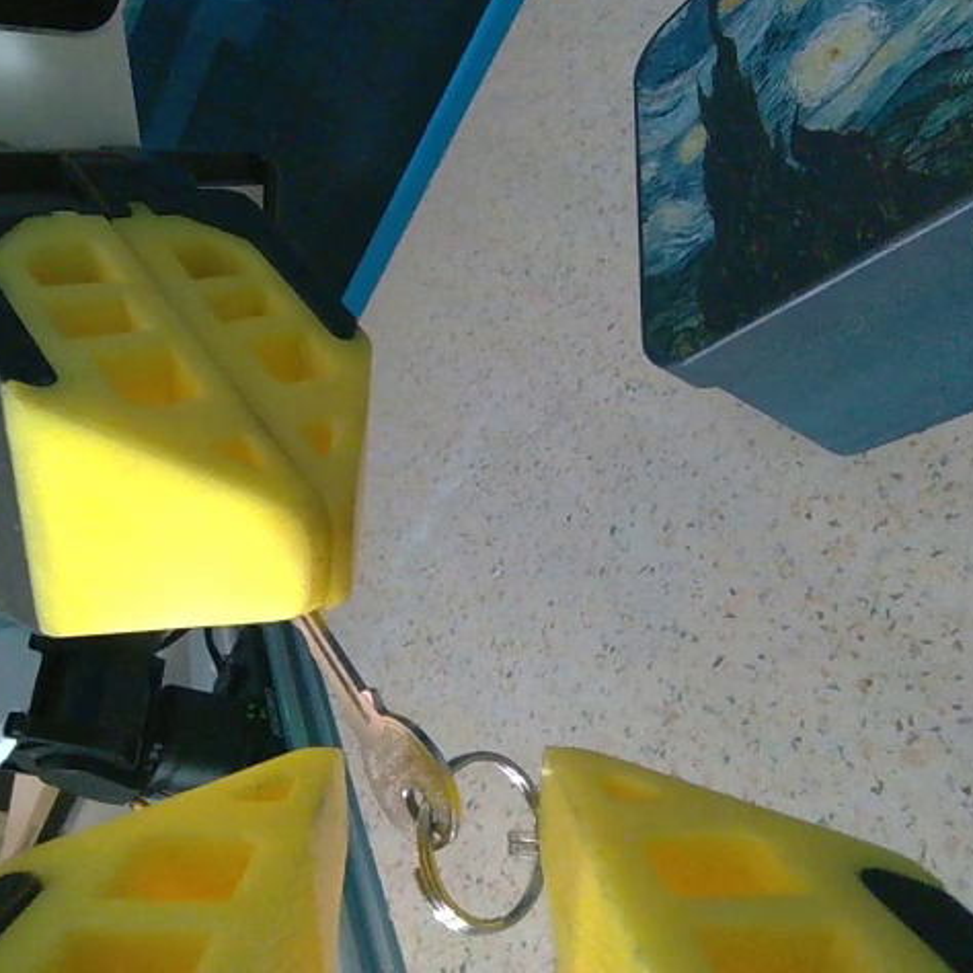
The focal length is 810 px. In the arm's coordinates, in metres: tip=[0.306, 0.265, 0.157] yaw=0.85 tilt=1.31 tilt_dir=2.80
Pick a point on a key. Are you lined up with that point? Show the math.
Key: at (378, 754)
Spot straight below the gripper: (441, 787)
Gap right in the image ≈ -0.007 m
Gap up in the image ≈ 0.005 m
Image right, in the arm's axes = (cos(yaw), sin(yaw)) = (cos(0.85), sin(0.85)) = (0.660, 0.751)
Image up, in the arm's axes = (-sin(yaw), cos(yaw)) = (-0.751, 0.660)
Move = gap right × image right + gap up × image up = -0.007 × (0.660, 0.751) + 0.005 × (-0.751, 0.660) = (-0.008, -0.002) m
New position = tip + move = (0.306, 0.265) + (-0.008, -0.002) = (0.298, 0.263) m
Length of the move = √((-0.008)² + (-0.002)²) = 0.008 m
Lined up (within 0.02 m)? 0.008 < 0.02, so yes
